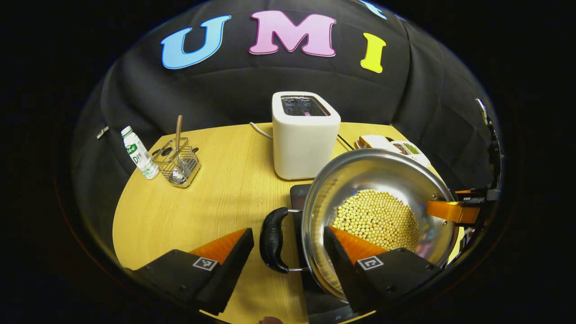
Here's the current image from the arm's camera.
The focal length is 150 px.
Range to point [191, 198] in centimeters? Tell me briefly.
28.1 cm from the camera.
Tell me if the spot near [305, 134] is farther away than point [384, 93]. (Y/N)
N
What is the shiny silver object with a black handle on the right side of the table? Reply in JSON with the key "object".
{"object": "metal pot"}
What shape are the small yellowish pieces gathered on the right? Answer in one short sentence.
They are small and round, like little balls.
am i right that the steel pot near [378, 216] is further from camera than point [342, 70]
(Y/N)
N
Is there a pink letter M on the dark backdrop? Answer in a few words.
Yes, there is.
